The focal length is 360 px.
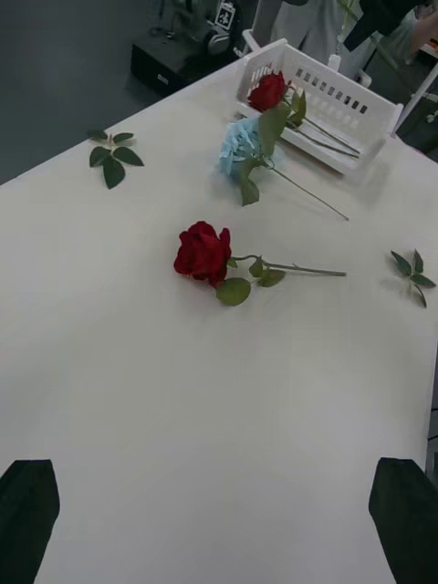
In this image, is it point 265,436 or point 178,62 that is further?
point 178,62

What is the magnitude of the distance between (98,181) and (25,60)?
7.018ft

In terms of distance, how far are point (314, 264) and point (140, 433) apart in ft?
1.345

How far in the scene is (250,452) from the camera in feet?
1.370

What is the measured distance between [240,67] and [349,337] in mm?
651

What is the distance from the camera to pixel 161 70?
7.142ft

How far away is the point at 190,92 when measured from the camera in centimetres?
86.1

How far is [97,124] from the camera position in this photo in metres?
1.975

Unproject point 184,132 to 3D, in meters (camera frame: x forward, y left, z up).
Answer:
(0.756, 0.068, 0.339)

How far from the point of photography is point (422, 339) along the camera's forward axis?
0.607 metres

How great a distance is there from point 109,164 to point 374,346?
21.22 inches

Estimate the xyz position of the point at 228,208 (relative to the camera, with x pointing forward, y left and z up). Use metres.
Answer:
(0.657, -0.021, 0.154)

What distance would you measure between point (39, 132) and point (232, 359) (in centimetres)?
185.0

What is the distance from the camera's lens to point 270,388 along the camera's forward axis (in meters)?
0.472

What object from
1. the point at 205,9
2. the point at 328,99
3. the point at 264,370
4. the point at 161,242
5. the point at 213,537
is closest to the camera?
the point at 213,537

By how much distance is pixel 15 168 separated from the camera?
163.4cm

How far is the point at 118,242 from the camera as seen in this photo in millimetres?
540

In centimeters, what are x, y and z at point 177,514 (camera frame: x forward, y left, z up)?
(36.2, 4.0, -22.7)

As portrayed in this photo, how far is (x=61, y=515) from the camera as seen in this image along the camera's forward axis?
33.5 cm

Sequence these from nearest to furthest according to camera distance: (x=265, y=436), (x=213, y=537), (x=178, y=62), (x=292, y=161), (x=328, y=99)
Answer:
1. (x=213, y=537)
2. (x=265, y=436)
3. (x=292, y=161)
4. (x=328, y=99)
5. (x=178, y=62)

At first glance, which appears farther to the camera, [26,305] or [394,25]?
[394,25]

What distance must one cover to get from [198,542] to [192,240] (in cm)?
35.5

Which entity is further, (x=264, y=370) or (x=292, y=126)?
(x=292, y=126)
